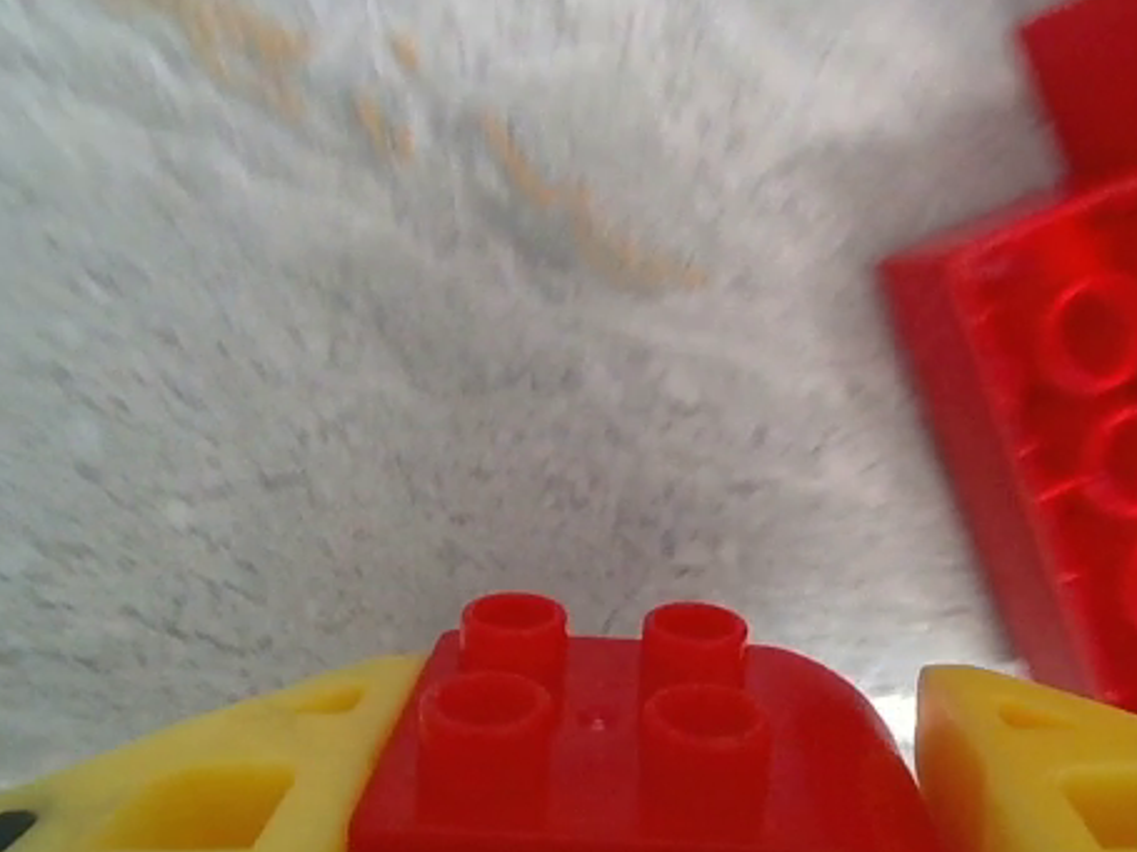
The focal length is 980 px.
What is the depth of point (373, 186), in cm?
11.5
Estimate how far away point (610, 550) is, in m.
0.12
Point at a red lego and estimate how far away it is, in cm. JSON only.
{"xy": [685, 785], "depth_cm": 6.5}
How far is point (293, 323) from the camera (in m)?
0.11
